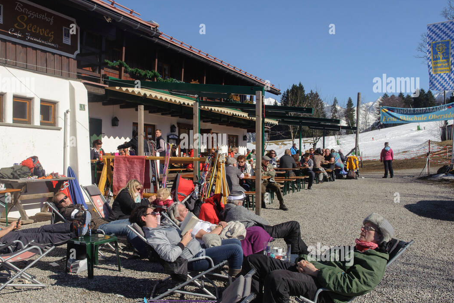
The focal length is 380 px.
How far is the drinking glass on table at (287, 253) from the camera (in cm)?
402.3
